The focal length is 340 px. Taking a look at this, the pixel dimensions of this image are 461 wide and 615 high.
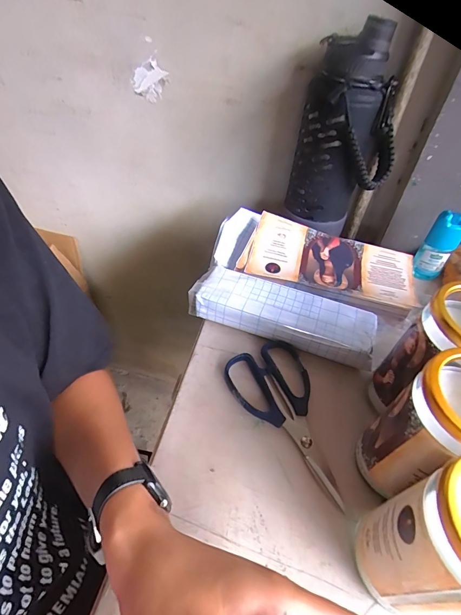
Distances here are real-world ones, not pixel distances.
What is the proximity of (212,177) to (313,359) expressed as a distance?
37.0 centimetres

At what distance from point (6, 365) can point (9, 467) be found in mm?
66

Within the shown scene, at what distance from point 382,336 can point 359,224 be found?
0.26 meters

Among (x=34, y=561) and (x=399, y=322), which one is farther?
(x=399, y=322)

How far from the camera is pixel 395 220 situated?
1.732ft

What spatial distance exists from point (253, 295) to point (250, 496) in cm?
20.3

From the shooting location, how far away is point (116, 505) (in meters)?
0.20

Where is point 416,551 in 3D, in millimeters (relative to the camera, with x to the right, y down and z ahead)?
(103, 135, 189)

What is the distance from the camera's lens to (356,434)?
1.068 feet

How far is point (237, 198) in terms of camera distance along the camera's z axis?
59.7 centimetres

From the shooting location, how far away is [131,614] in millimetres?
159

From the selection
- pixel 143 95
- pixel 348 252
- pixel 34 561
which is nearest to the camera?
pixel 34 561

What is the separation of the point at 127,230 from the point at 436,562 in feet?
2.27

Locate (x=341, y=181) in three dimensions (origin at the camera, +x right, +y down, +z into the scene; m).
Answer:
(0.149, -0.169, 0.458)

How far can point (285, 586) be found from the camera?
165 millimetres

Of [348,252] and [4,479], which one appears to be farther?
[348,252]

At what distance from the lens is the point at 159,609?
0.500 feet

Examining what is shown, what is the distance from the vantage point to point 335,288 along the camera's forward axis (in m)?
0.42

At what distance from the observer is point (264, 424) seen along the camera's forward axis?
0.33 meters

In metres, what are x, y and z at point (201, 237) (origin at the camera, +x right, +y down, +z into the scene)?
(-0.058, -0.136, 0.668)

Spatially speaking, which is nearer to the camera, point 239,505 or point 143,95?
point 239,505

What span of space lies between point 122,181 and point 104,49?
20.3 centimetres

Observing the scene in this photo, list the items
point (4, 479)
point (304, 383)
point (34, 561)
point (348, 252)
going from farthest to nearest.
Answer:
point (348, 252) → point (304, 383) → point (34, 561) → point (4, 479)
